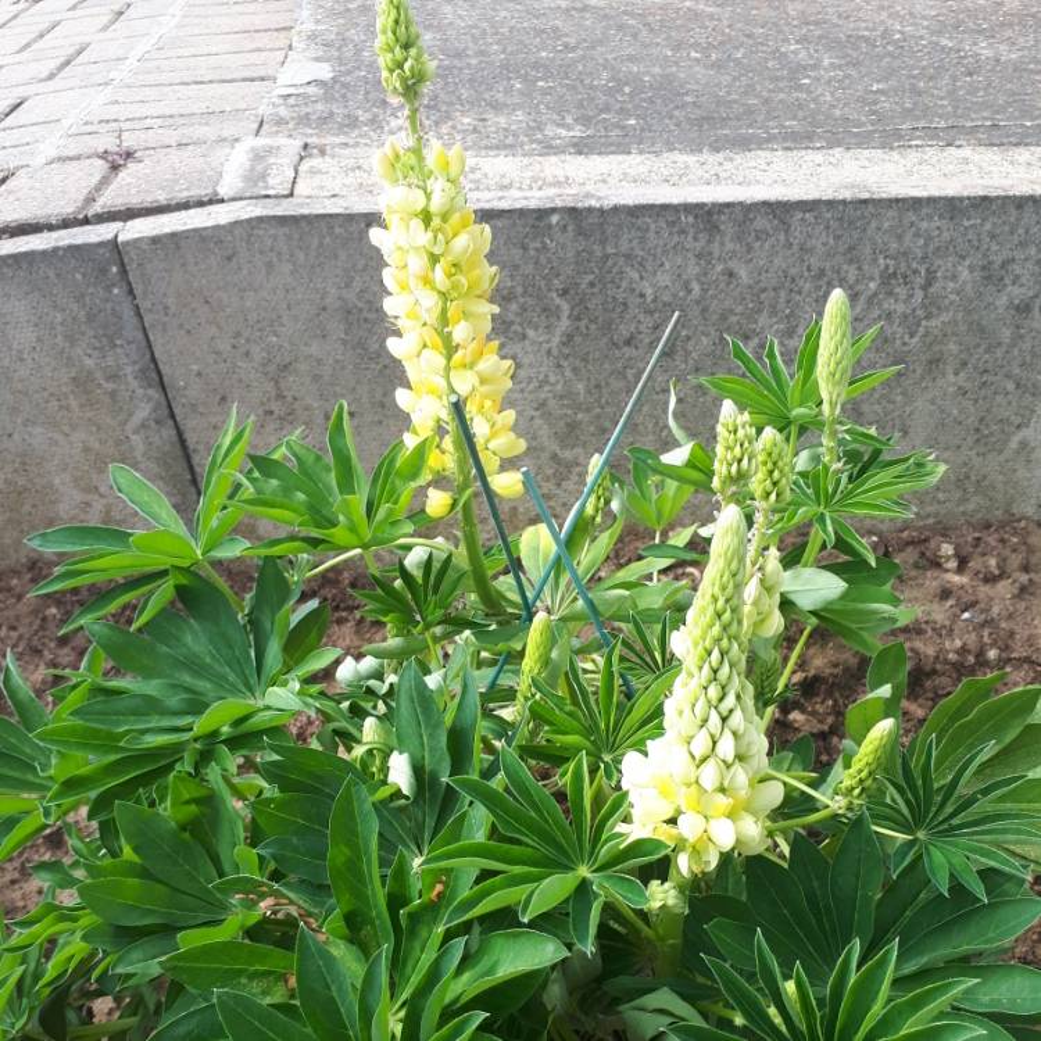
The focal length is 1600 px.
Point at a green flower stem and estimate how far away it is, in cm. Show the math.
Position in the image: (472, 526)
Endpoints: (453, 418), (490, 611)
Size in pixels = √((490 - 453)² + (611 - 418)²) = 197 px
Real size ≈ 10.8 cm
Distance = focal length × real size / size in pixels = 1600 × 10.8 / 197 = 87.7 cm
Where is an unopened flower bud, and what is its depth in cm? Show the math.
Position in the image: (834, 351)
Endpoints: (832, 414), (837, 289)
Size in pixels = √((837 - 832)² + (414 - 289)²) = 125 px
Real size ≈ 6.4 cm
Distance = focal length × real size / size in pixels = 1600 × 6.4 / 125 = 81.9 cm
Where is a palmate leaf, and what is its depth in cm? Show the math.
Position in the image: (181, 689)
Endpoints: (47, 797), (306, 616)
Size in pixels = √((306 - 47)² + (797 - 616)²) = 316 px
Real size ≈ 16.2 cm
Distance = focal length × real size / size in pixels = 1600 × 16.2 / 316 = 82.0 cm
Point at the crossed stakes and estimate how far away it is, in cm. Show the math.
Position in the image: (547, 517)
Endpoints: (492, 689), (678, 311)
Size in pixels = √((678 - 492)² + (689 - 311)²) = 421 px
Real size ≈ 21.0 cm
Distance = focal length × real size / size in pixels = 1600 × 21.0 / 421 = 79.8 cm
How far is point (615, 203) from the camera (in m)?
1.155
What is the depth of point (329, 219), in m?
1.145
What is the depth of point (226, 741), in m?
0.805
